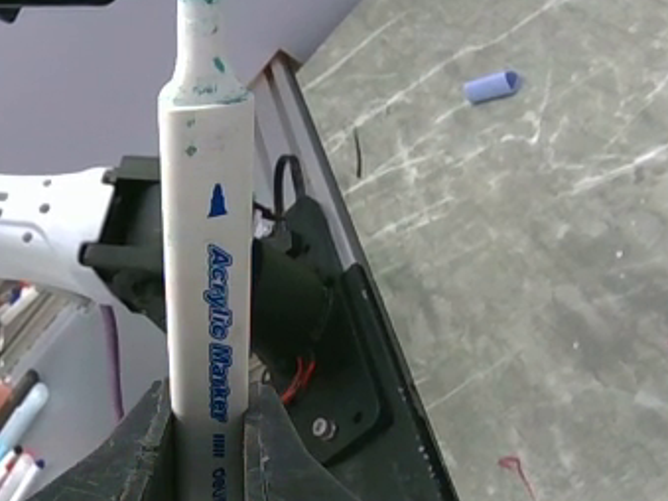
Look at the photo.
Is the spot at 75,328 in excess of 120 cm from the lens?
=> No
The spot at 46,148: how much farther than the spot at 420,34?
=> About 13 cm
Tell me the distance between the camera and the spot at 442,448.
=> About 38 cm
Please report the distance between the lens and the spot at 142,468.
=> About 9 cm
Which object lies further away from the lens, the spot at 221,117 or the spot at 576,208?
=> The spot at 576,208
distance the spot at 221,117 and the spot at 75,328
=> About 71 cm
